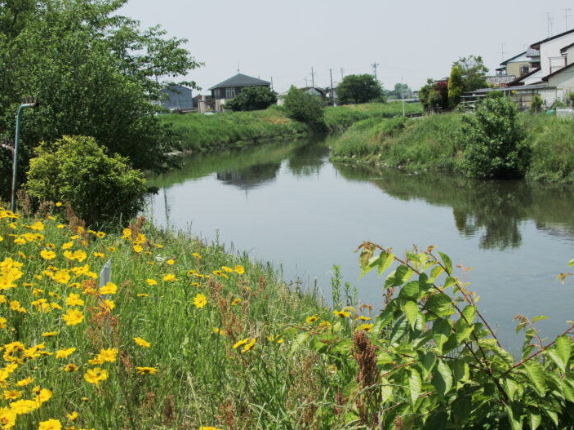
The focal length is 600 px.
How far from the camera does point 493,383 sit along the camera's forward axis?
2.65m

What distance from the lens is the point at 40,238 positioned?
540cm

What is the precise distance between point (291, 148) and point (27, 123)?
37.8 meters

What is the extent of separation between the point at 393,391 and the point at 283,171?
29.5 meters

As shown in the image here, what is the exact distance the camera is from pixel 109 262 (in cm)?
380

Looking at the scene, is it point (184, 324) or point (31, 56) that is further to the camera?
point (31, 56)

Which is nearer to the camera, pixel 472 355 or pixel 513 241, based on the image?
pixel 472 355

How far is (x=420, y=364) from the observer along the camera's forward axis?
8.11 feet

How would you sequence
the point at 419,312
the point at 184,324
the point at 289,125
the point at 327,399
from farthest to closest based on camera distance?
the point at 289,125 → the point at 184,324 → the point at 327,399 → the point at 419,312

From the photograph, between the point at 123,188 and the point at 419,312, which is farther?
the point at 123,188

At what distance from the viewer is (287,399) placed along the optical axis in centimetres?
267

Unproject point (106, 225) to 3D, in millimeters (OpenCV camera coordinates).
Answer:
(-3108, 183, 10327)

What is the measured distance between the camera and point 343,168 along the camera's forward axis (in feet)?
110

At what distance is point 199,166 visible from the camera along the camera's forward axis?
120 feet

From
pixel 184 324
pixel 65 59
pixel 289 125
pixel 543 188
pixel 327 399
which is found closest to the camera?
pixel 327 399

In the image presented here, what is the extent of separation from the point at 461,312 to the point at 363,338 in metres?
0.64

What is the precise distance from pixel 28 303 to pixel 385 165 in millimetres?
30463

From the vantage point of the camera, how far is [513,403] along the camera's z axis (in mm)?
2520

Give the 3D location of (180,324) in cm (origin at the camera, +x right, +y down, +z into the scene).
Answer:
(-74, 76, 414)

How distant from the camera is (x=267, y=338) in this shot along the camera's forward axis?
3808mm

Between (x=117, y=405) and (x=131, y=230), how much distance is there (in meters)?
3.62

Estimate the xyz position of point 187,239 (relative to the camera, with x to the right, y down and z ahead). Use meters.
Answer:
(-1.81, 0.45, 10.91)

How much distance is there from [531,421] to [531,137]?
2508cm
